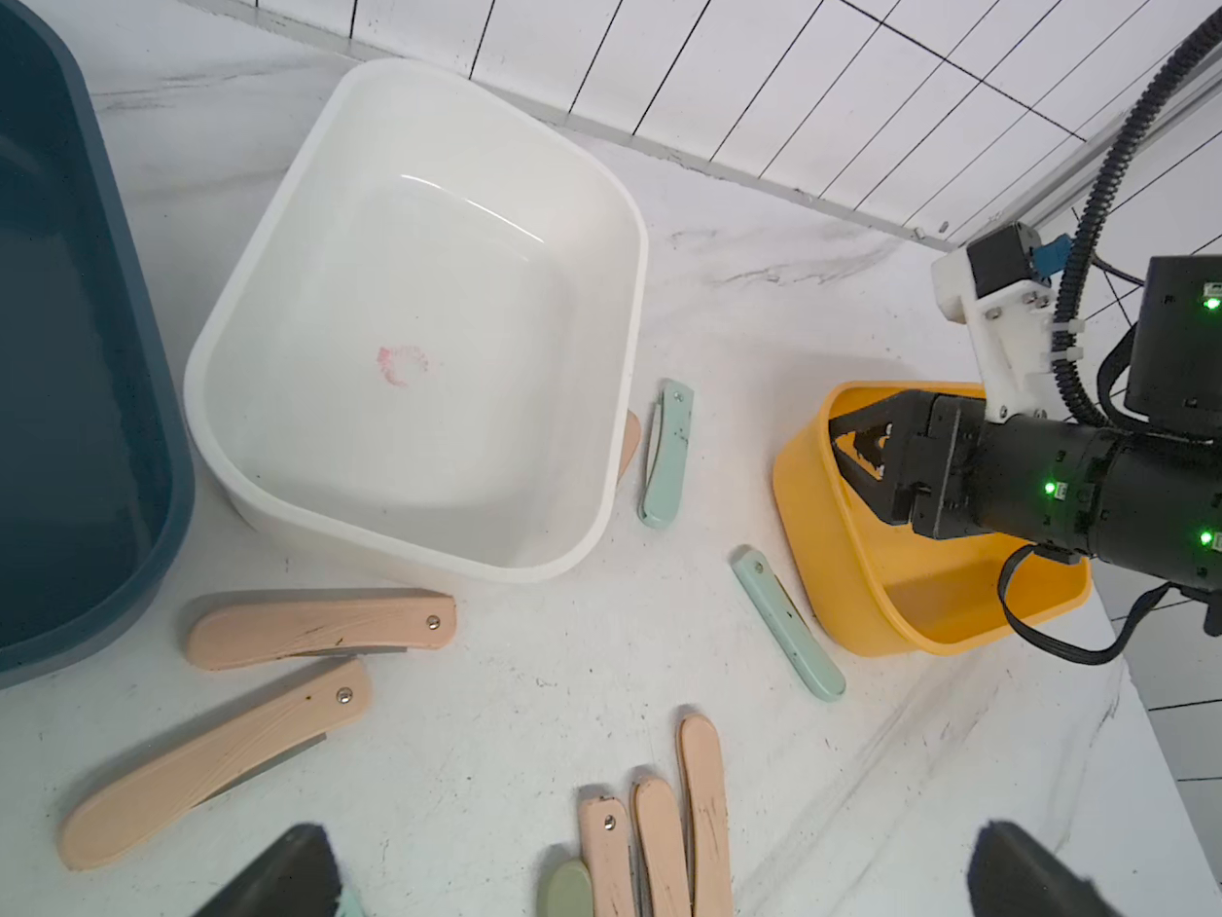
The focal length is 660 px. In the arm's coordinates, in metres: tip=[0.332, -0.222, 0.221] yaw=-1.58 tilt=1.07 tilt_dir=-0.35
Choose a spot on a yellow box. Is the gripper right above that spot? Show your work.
Yellow box: pixel (939, 613)
Going straight down, the gripper lands at: (361, 860)
Gap right in the picture ≈ 0.359 m
Gap up in the picture ≈ 0.145 m
Picture right, in the arm's axes = (cos(yaw), sin(yaw)) = (cos(-1.58), sin(-1.58)) = (-0.009, -1.000)
Picture up, in the arm's axes = (-sin(yaw), cos(yaw)) = (1.000, -0.009)
Move = gap right × picture right + gap up × picture up = 0.359 × (-0.009, -1.000) + 0.145 × (1.000, -0.009) = (0.142, -0.360) m
Goal = tip + move = (0.332, -0.222) + (0.142, -0.360) = (0.474, -0.582) m
Distance to move = √(0.142² + (-0.360)²) = 0.387 m
Lined up (within 0.02 m)? 0.387 ≥ 0.02, so no
